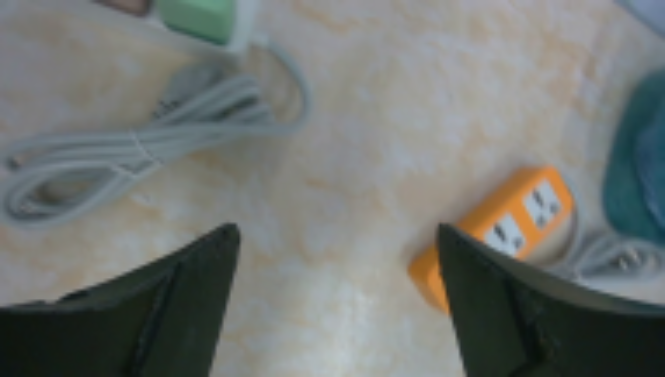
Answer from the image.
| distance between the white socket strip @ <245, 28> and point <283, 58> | 0.04 meters |
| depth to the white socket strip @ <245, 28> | 0.23 meters |
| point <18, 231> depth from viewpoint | 0.22 meters |
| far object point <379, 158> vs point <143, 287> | point <379, 158> |
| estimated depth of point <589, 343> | 0.06 meters |
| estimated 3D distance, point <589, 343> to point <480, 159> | 0.27 meters |
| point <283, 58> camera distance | 0.26 meters |
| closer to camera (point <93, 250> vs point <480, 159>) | point <93, 250> |
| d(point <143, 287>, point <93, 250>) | 0.19 meters |
